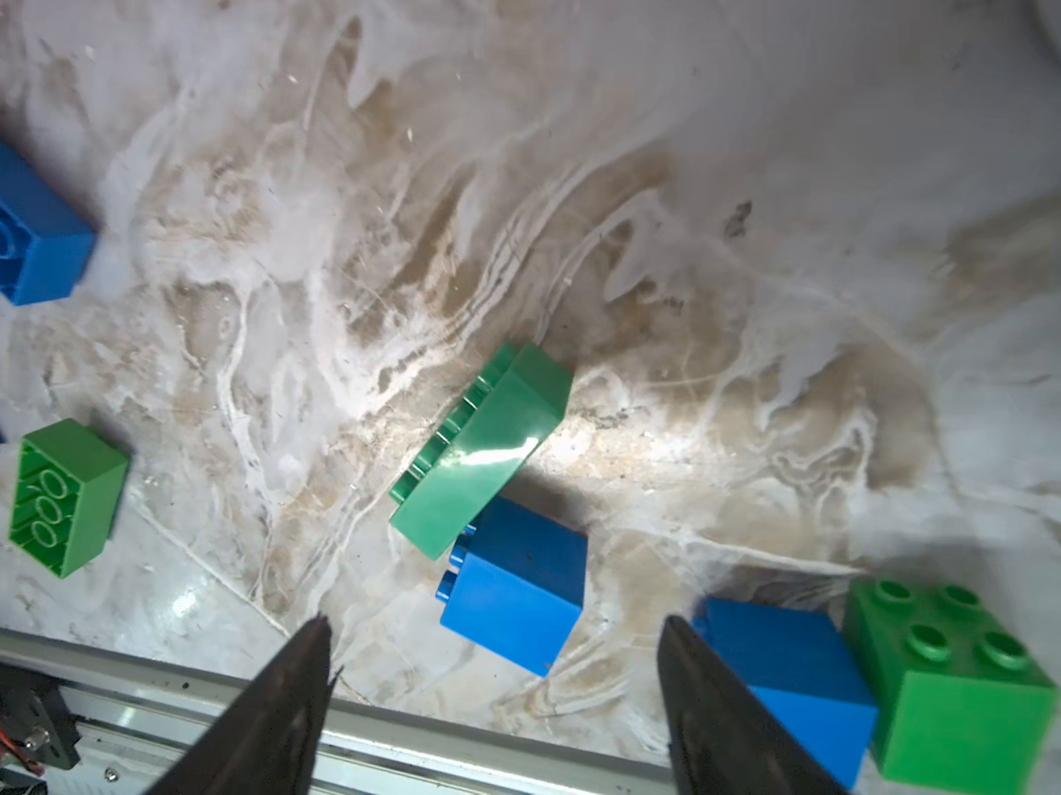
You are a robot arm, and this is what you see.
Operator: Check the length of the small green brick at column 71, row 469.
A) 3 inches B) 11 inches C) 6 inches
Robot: A)
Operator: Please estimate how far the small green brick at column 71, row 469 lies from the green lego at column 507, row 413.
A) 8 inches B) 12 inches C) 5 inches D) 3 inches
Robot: A)
